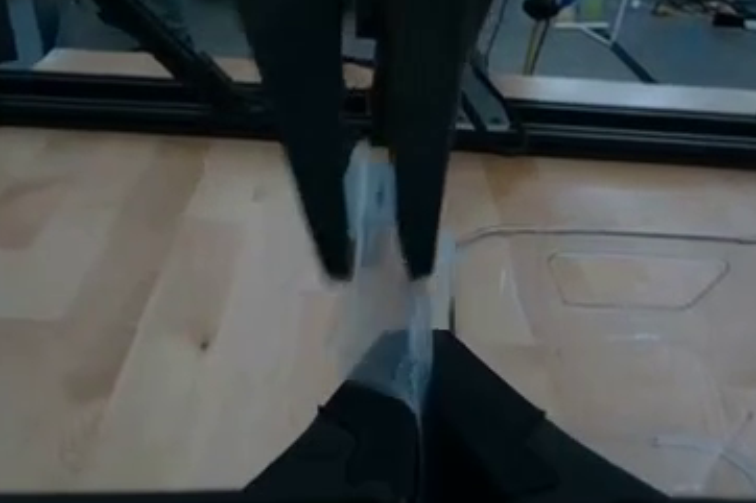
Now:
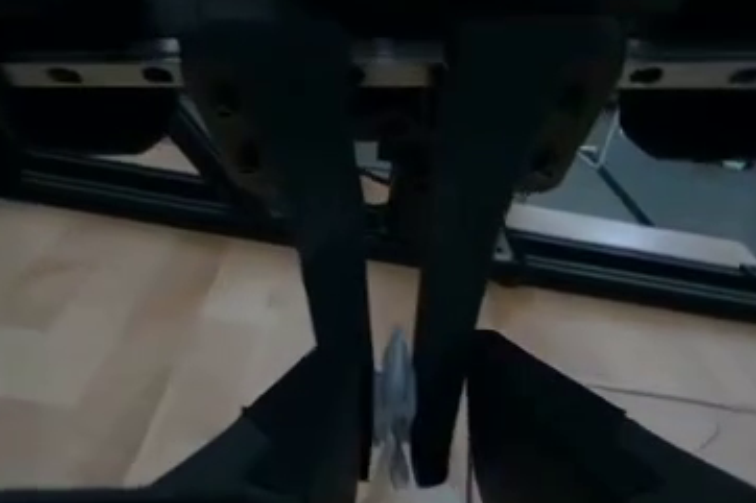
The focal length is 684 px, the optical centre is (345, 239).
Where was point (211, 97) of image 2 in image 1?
moved
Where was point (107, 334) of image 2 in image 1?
[90, 245]
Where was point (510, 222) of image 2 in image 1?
[507, 92]
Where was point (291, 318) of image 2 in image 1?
[278, 208]
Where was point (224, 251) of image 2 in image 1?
[207, 153]
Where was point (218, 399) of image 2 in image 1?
[207, 299]
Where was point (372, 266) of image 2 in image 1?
[364, 151]
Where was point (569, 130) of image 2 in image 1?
moved
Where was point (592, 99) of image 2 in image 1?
moved
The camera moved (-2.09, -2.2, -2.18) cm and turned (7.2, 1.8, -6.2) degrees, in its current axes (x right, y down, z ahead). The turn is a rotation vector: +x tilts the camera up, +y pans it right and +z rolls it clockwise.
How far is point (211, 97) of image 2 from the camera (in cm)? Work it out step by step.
Same point in image 1: it moved, so can't triangulate
Depth by eye ≈ 12.9 cm
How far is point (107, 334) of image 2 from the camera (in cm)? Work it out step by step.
Same point in image 1: (90, 245)
Lens distortion: small
Without the rotation = (90, 245) rotated by (-7.2, -1.8, 6.2) degrees = (60, 303)
Shift in x = 60 − 107 = -47 px
Pixels from centre = 60 − 345 = -285 px
Depth = (focal length × move right − pixels from centre × move ahead) ÷ shift = (684 × (-2.09) − (-285) × (-2.18)) ÷ (-47) = (-1429.56 − 621.3) ÷ (-47) = -2050.86 ÷ (-47) = 43.6 cm
